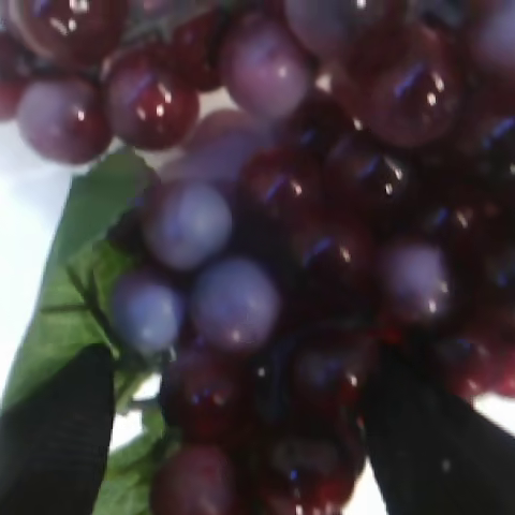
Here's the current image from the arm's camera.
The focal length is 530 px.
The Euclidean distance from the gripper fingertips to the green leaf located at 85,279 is 4.2 centimetres.
